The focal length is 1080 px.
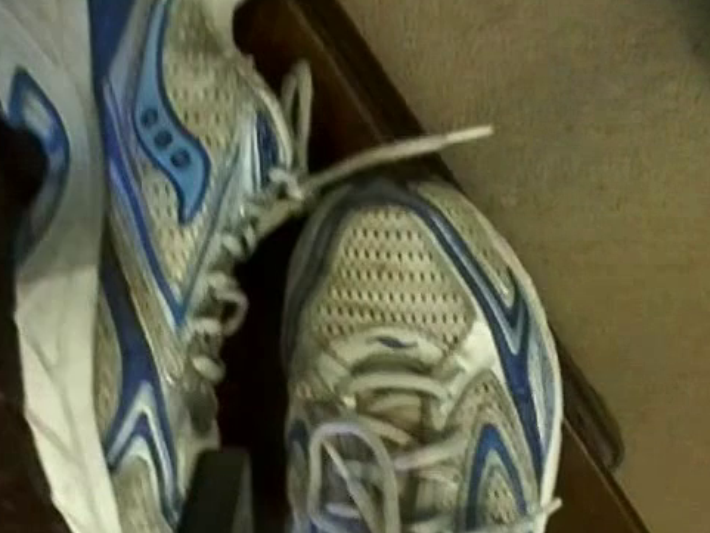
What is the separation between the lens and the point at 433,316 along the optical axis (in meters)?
0.397

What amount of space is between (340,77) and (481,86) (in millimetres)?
801

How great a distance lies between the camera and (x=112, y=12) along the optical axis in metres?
0.394

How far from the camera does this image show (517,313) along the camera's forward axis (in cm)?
40.6

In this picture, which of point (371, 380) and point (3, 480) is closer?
point (371, 380)

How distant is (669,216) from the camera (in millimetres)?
1203

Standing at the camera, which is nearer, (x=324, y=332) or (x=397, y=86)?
(x=324, y=332)

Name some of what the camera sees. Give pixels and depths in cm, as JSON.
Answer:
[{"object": "upright sneaker", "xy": [424, 377], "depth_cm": 38.9}, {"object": "tilted sneaker", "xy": [129, 214], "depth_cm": 39.2}]

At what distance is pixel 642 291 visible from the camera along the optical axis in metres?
1.211

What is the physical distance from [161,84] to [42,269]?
0.276 ft

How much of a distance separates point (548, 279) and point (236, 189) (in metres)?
0.876

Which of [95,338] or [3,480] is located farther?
[3,480]

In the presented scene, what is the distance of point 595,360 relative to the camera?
122.1 cm

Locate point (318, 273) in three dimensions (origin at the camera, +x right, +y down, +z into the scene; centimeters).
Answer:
(-1.4, 0.3, 40.6)

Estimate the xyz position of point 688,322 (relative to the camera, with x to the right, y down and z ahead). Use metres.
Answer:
(0.369, 0.063, 1.203)

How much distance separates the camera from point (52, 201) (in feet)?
1.357

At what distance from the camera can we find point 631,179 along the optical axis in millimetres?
1209

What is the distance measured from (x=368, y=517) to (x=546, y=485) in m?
0.078
